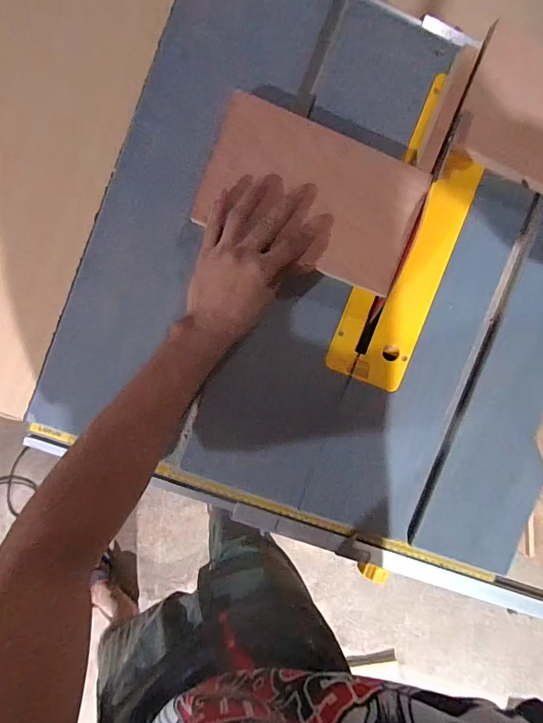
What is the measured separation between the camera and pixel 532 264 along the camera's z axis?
0.47m

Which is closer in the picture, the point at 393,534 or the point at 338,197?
the point at 338,197

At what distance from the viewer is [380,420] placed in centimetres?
47.1

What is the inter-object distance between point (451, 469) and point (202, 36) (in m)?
0.57

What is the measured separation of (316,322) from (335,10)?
1.104 feet

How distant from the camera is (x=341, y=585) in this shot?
51.42 inches

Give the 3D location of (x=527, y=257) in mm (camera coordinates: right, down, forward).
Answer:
(306, -125, 467)

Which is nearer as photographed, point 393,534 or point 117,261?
point 117,261

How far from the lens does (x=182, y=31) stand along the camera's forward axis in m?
0.39

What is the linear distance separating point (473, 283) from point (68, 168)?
1.554 feet

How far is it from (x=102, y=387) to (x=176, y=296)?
5.09 inches

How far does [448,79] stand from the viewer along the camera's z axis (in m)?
0.42

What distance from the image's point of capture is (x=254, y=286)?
38.4 cm

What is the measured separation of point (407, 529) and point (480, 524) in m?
0.09

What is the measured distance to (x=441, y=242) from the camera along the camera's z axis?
1.476 ft

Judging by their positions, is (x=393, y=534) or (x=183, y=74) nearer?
(x=183, y=74)

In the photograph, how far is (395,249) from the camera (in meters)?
0.43

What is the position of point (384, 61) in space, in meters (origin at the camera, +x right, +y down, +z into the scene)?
(0.126, -0.335, 0.423)

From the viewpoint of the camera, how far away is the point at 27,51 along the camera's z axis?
1.261 ft

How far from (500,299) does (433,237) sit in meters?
0.12

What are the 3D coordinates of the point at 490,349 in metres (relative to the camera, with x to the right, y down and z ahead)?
(0.266, -0.016, 0.480)
